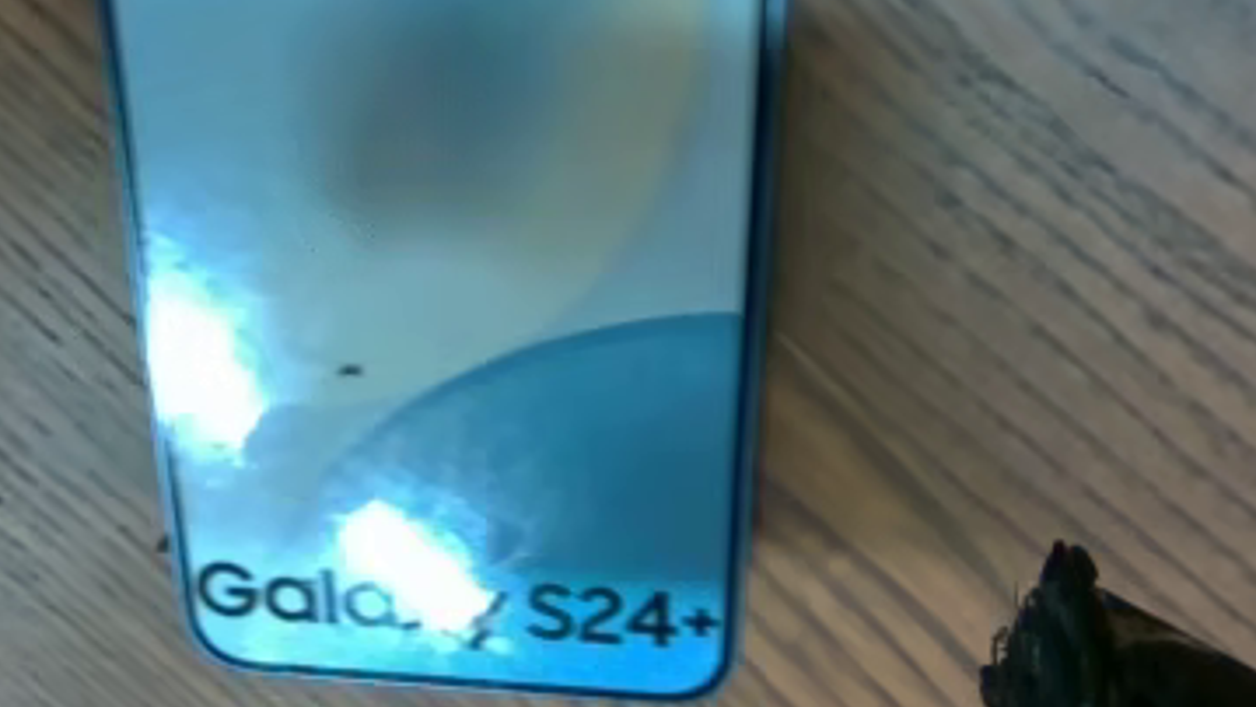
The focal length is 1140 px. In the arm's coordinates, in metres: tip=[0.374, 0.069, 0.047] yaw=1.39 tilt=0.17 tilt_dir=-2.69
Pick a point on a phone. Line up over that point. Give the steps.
Phone: at (435, 127)
Going straight down, the gripper lands at: (520, 399)
Error right in the picture ≈ -0.010 m
Error up in the picture ≈ 0.033 m
Picture right, in the arm's axes = (cos(yaw), sin(yaw)) = (cos(1.39), sin(1.39)) = (0.180, 0.984)
Picture up, in the arm's axes = (-sin(yaw), cos(yaw)) = (-0.984, 0.180)
Move = error right * picture right + error up * picture up = -0.010 * (0.180, 0.984) + 0.033 * (-0.984, 0.180) = (-0.034, -0.004) m
Goal = tip + move = (0.374, 0.069) + (-0.034, -0.004) = (0.340, 0.065) m
Length of the move = sqrt((-0.034)^2 + (-0.004)^2) = 0.034 m
Lined up before the move (within 0.02 m)? 0.034 >= 0.02, so no
